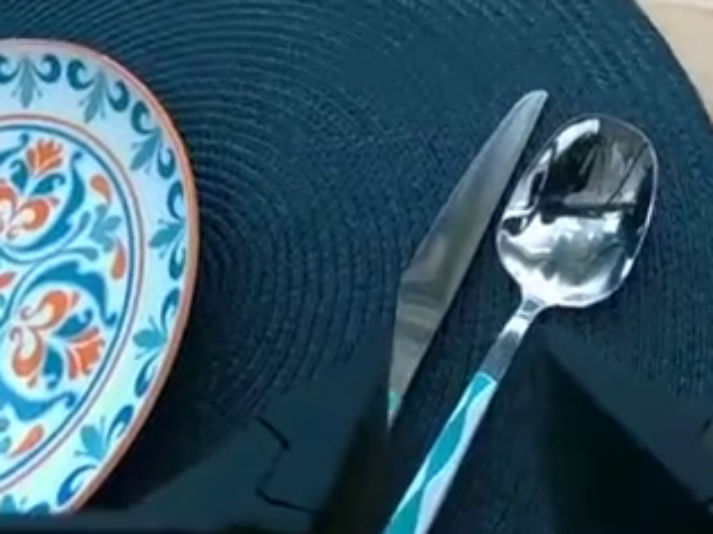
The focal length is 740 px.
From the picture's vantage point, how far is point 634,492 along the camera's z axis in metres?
0.070

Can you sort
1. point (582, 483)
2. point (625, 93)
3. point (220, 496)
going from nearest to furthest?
1. point (220, 496)
2. point (582, 483)
3. point (625, 93)

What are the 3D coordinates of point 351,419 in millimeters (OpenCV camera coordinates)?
(0, 15, 75)

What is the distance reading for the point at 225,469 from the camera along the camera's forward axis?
67 mm

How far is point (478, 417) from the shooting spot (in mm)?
213

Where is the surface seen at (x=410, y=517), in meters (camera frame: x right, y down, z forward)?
(0.015, 0.069, 0.208)

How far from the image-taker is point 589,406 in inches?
3.14

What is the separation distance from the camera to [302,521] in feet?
0.189

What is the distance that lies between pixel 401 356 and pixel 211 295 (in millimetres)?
73

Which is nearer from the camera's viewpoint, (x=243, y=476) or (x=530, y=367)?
(x=243, y=476)

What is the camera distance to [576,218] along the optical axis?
20.2cm

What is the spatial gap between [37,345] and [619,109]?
0.211 metres

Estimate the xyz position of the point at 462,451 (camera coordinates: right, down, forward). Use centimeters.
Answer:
(3.1, 5.2, 21.2)

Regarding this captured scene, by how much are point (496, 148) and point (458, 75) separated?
0.034 metres

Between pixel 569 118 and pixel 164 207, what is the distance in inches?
5.50

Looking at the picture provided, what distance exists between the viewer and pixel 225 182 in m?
0.273

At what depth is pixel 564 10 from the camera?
0.253m

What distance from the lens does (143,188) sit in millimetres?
266

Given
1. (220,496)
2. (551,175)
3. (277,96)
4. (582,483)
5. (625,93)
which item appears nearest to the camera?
(220,496)

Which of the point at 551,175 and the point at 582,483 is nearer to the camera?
the point at 582,483

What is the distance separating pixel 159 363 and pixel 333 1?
0.151 metres

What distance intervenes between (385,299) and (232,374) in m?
0.056
